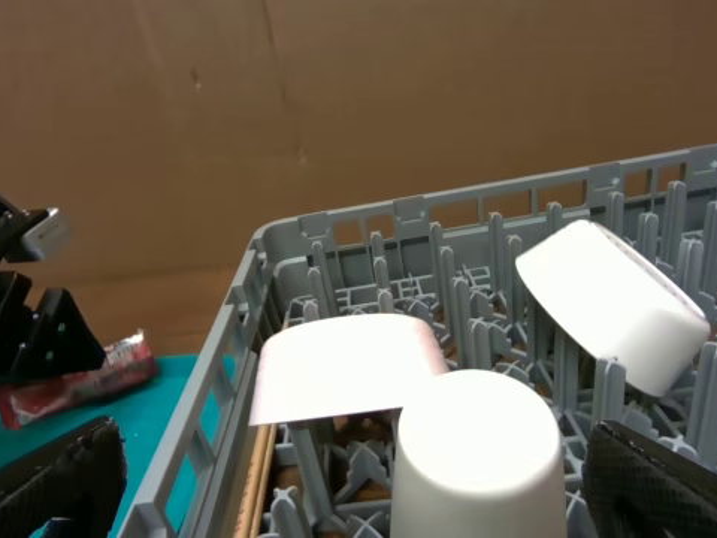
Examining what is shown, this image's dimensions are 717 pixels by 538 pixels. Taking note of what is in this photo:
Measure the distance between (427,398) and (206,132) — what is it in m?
0.49

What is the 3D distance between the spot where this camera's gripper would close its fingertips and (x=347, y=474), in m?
0.22

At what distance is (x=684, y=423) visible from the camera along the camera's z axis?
0.946 feet

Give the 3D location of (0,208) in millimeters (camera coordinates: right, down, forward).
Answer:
(-266, -45, 354)

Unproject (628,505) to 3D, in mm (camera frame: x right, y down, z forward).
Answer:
(45, 40, 82)

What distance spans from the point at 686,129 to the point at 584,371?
388 mm

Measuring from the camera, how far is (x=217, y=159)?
1.945 ft

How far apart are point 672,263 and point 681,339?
0.799ft

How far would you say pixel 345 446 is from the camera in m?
0.31

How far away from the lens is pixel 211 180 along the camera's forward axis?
605mm

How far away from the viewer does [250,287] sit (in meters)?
0.38

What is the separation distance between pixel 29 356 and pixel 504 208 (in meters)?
0.42

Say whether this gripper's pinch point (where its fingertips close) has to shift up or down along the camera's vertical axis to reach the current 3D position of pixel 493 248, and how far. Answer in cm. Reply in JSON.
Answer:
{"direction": "up", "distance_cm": 5.4}

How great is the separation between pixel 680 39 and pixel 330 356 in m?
0.51

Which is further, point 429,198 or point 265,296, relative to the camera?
point 429,198

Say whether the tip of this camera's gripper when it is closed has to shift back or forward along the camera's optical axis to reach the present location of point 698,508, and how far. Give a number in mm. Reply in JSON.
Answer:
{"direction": "back", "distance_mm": 29}

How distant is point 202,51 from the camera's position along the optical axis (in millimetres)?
540

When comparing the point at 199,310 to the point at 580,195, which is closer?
the point at 580,195

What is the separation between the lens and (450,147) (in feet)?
1.84

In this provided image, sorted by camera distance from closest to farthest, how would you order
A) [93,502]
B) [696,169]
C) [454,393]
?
[93,502], [454,393], [696,169]

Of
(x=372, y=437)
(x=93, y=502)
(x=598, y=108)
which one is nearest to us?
(x=93, y=502)

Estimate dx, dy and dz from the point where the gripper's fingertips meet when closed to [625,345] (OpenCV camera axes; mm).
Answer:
(139, 5, 155)

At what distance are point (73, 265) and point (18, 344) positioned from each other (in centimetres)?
40.1

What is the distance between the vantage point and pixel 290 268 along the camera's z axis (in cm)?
47.9

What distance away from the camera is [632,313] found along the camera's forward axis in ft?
0.83

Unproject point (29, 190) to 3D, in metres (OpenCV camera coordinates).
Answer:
(-0.441, -0.105, 0.638)
